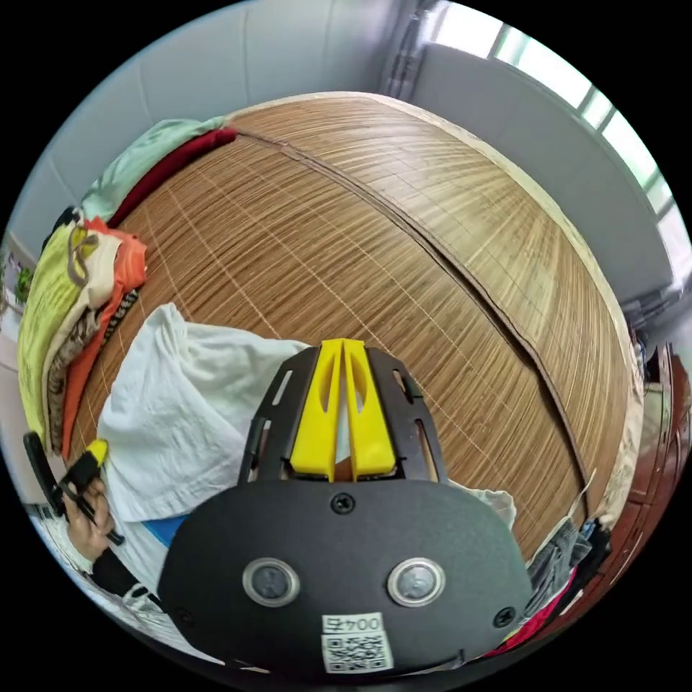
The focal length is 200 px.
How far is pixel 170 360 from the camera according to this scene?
0.14 meters

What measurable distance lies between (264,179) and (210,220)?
0.10 m

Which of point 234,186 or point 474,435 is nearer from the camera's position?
point 474,435

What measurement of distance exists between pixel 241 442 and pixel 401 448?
0.15 meters

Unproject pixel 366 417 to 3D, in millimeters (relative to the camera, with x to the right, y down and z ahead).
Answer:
(7, 26, 75)

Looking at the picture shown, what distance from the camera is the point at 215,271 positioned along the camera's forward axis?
186mm

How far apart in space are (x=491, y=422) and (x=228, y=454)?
270 millimetres

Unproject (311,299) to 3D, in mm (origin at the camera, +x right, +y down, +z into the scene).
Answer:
(-36, -49, 190)

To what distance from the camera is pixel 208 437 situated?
0.468ft

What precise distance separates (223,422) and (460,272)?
306 mm

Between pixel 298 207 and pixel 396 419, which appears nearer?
pixel 396 419

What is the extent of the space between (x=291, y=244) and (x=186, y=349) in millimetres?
154

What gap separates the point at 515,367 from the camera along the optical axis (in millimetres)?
202

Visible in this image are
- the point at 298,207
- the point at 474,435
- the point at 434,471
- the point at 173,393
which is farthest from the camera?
the point at 298,207

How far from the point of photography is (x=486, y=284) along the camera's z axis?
0.722 ft

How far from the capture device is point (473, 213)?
0.26 meters

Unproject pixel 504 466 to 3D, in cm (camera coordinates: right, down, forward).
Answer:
(18.8, 13.9, 17.4)

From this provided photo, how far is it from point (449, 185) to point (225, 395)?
467mm

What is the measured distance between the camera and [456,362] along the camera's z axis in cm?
19.4

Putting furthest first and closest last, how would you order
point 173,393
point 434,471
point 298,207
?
point 298,207
point 173,393
point 434,471

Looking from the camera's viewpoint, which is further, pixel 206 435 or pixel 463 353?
pixel 463 353

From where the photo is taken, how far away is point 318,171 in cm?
23.6

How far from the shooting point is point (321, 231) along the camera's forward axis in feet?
0.68
